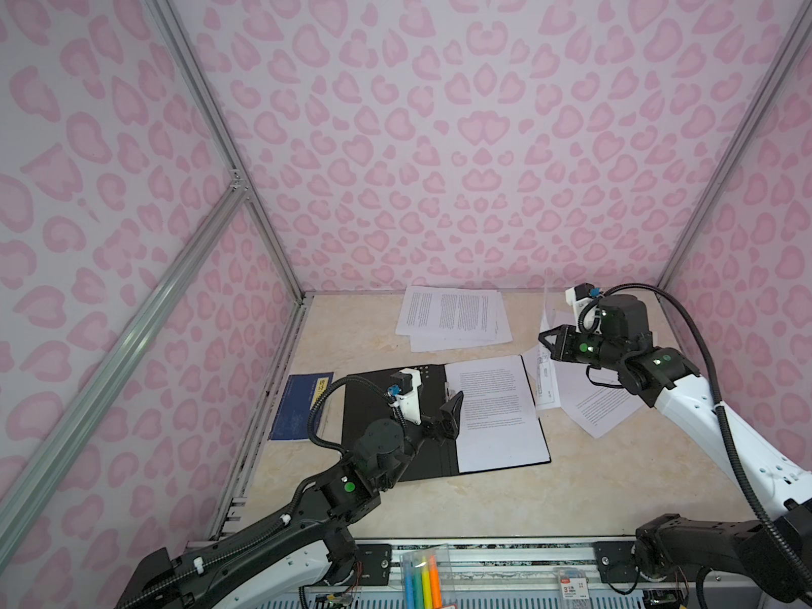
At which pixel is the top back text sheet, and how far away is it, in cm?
(424, 312), 118.0 cm
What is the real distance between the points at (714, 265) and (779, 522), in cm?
81.8
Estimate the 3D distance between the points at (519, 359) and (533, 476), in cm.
31.1
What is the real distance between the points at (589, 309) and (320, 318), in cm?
84.4
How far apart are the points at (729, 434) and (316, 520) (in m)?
0.539
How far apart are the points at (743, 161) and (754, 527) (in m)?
0.821
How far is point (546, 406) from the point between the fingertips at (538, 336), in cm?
14.1
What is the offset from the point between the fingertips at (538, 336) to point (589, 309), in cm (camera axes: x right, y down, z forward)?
6.5, -5.0, -11.7
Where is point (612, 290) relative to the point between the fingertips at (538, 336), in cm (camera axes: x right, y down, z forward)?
11.4, -8.5, -9.3
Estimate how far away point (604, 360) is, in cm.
63.1
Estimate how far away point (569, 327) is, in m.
0.671
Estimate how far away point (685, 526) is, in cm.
63.1
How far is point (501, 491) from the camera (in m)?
0.843
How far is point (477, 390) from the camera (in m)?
0.999
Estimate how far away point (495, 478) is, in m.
0.860
